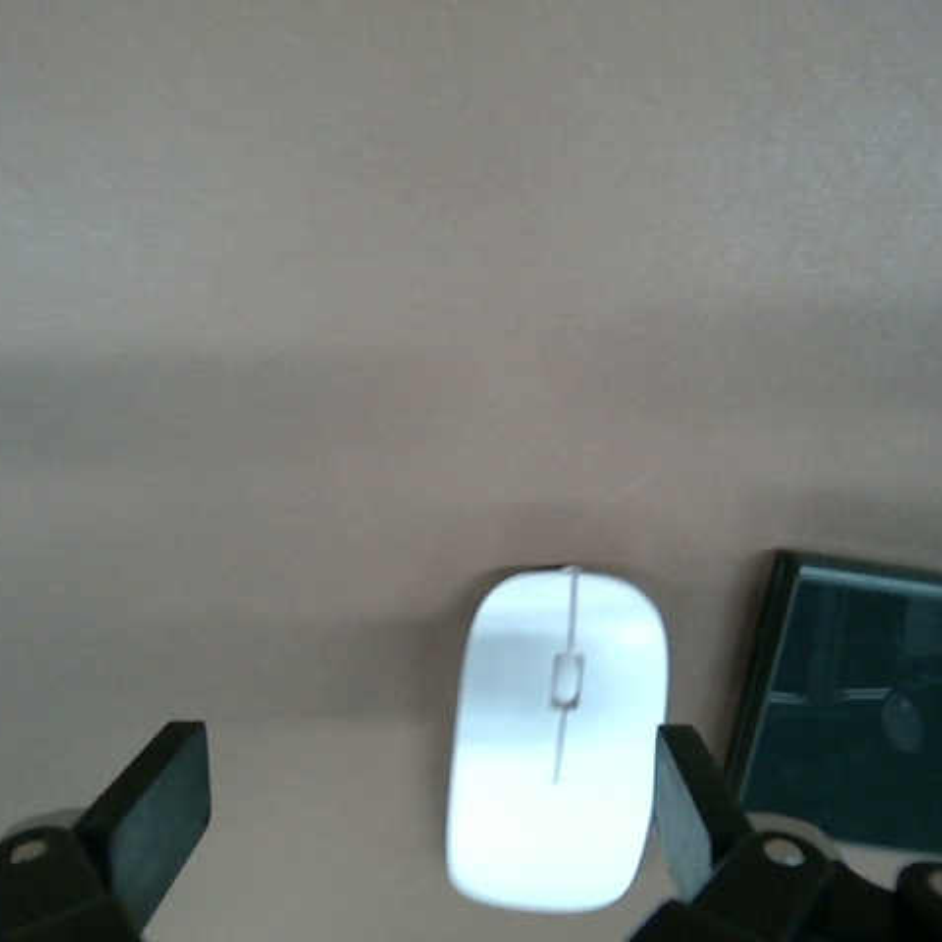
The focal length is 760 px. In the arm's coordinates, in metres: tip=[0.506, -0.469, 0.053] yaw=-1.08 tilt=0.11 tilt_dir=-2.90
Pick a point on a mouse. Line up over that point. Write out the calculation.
Mouse: at (562, 695)
Spot straight below the gripper: (450, 644)
Offset right in the image ≈ 0.033 m
Offset up in the image ≈ -0.011 m
Image right, in the arm's axes = (cos(yaw), sin(yaw)) = (cos(-1.08), sin(-1.08)) = (0.471, -0.882)
Image up, in the arm's axes = (-sin(yaw), cos(yaw)) = (0.882, 0.471)
Move = offset right × image right + offset up × image up = 0.033 × (0.471, -0.882) + (-0.011) × (0.882, 0.471) = (0.006, -0.034) m
Target = tip + move = (0.506, -0.469) + (0.006, -0.034) = (0.512, -0.503) m
Length of the move = √(0.006² + (-0.034)²) = 0.035 m
Lined up before the move (within 0.02 m)? 0.035 ≥ 0.02, so no
